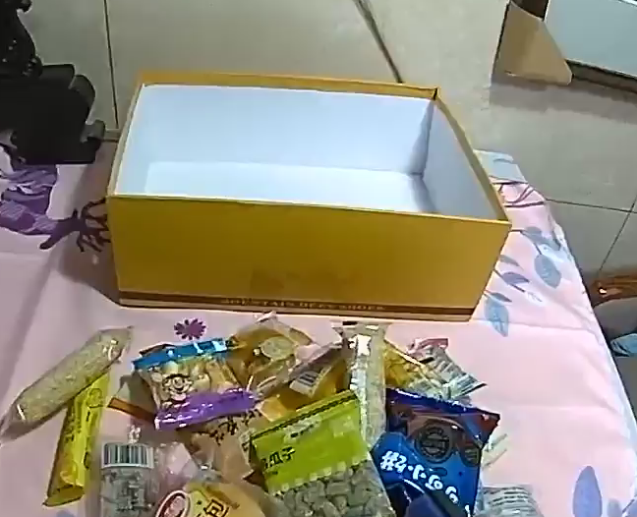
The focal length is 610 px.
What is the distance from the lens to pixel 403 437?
0.407m

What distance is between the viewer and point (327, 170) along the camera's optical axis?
2.288 feet

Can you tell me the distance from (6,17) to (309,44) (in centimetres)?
34.2

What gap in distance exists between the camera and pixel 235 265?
48.5cm

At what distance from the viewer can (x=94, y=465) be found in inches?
15.52

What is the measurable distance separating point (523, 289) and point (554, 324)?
0.165ft

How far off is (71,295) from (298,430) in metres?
0.247

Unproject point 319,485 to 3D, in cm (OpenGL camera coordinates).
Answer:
(0.5, -14.2, -36.8)

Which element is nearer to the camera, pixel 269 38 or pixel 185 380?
pixel 185 380

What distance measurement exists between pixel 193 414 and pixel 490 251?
27.5 centimetres

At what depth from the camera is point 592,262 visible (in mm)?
987

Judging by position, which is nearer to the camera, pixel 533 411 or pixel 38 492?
pixel 38 492

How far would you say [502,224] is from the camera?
47.6 cm

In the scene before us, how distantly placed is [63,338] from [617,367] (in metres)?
0.836

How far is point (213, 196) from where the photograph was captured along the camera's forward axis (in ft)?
2.094

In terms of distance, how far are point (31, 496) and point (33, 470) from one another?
22 millimetres

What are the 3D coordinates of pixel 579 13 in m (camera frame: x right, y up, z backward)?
(0.333, 0.295, -0.647)

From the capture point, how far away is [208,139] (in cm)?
65.6

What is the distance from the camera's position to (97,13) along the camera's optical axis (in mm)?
625

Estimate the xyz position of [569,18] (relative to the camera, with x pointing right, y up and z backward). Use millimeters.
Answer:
(318, 288, -650)

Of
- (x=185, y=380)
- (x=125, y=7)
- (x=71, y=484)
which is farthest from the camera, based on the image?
(x=125, y=7)

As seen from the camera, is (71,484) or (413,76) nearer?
(71,484)

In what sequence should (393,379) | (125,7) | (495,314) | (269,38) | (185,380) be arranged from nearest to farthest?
(185,380) < (393,379) < (495,314) < (125,7) < (269,38)
